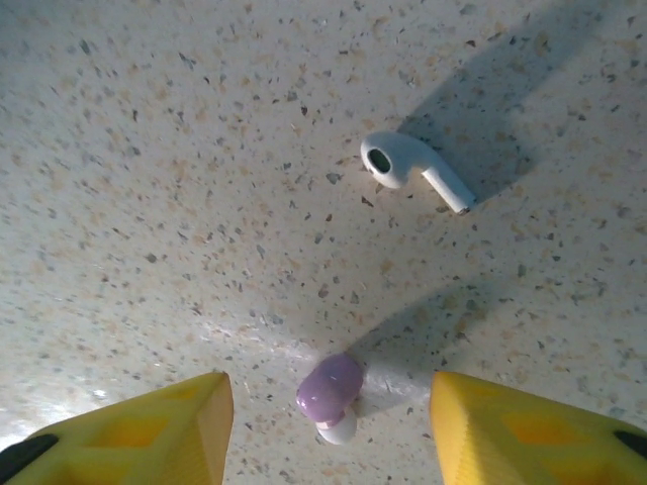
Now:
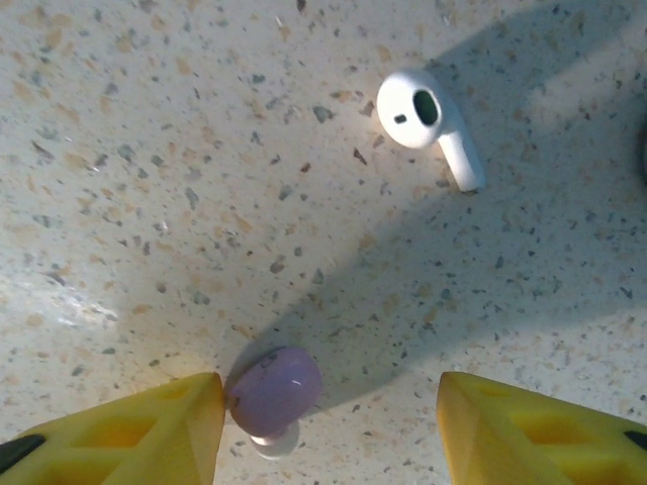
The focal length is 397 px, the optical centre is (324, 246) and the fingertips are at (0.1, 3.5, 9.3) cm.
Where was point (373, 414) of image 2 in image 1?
[427, 418]
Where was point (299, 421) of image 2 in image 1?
[363, 419]
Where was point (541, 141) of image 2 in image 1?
[533, 153]
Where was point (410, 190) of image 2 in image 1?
[415, 219]
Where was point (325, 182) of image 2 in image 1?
[345, 225]
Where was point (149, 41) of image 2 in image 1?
[224, 162]
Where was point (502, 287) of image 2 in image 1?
[532, 294]
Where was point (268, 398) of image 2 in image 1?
[323, 393]
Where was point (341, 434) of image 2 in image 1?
[402, 434]
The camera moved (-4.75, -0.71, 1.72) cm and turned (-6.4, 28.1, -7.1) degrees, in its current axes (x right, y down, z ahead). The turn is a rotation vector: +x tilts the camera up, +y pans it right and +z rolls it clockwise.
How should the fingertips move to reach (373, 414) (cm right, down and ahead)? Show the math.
Match in image 1: (427, 418)
Lens distortion: small
Corrected for the turn = (427, 418) rotated by (6.4, -28.1, 7.1) degrees = (209, 367)
Shift in x = 209 − 373 = -164 px
Pixels from centre = 209 − 324 = -115 px
Depth = (focal length × move right − pixels from centre × move ahead) / shift = (397 × (-4.75) − (-115) × 1.72) / (-164) = (-1885.75 − (-197.8)) / (-164) = -1687.95 / (-164) = 10.3 cm
Right of the camera = (x − centre x) × depth / focal length = (373 − 324) × 10.3 / 397 = 1.3 cm
Down from the camera = (y − centre y) × depth / focal length = (414 − 246) × 10.3 / 397 = 4.4 cm
Offset = (right, down, depth) − fingertips = (1.3, 4.4, 10.3) − (0.1, 3.5, 9.3) = (1.2, 0.9, 1.0) cm
Between the fingers? maybe
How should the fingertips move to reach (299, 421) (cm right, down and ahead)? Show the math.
Match in image 1: (363, 419)
Lens distortion: small
Corrected for the turn = (363, 419) rotated by (6.4, -28.1, 7.1) degrees = (142, 371)
Shift in x = 142 − 299 = -157 px
Pixels from centre = 142 − 324 = -182 px
Depth = (focal length × move right − pixels from centre × move ahead) / shift = (397 × (-4.75) − (-182) × 1.72) / (-157) = (-1885.75 − (-313.04)) / (-157) = -1572.71 / (-157) = 10.0 cm
Right of the camera = (x − centre x) × depth / focal length = (299 − 324) × 10.0 / 397 = -0.6 cm
Down from the camera = (y − centre y) × depth / focal length = (421 − 246) × 10.0 / 397 = 4.4 cm
Offset = (right, down, depth) − fingertips = (-0.6, 4.4, 10.0) − (0.1, 3.5, 9.3) = (-0.7, 0.9, 0.7) cm
Between the fingers? maybe
